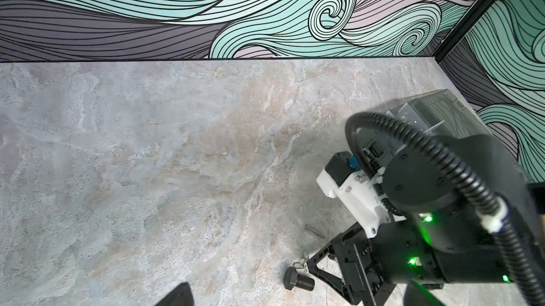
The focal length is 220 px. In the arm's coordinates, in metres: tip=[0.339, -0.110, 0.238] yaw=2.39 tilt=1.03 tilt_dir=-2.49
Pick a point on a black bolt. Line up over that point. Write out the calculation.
Black bolt: pixel (295, 280)
Going straight down, the gripper lands at: (253, 298)
Error right in the picture ≈ 0.051 m
Error up in the picture ≈ 0.020 m
Picture right, in the arm's axes = (cos(yaw), sin(yaw)) = (cos(2.39), sin(2.39)) = (-0.731, 0.683)
Picture up, in the arm's axes = (-sin(yaw), cos(yaw)) = (-0.683, -0.731)
Move = error right × picture right + error up × picture up = 0.051 × (-0.731, 0.683) + 0.020 × (-0.683, -0.731) = (-0.051, 0.020) m
New position = tip + move = (0.339, -0.110) + (-0.051, 0.020) = (0.288, -0.090) m
Length of the move = √((-0.051)² + 0.020²) = 0.055 m
Lined up before the move (within 0.02 m)? 0.055 ≥ 0.02, so no
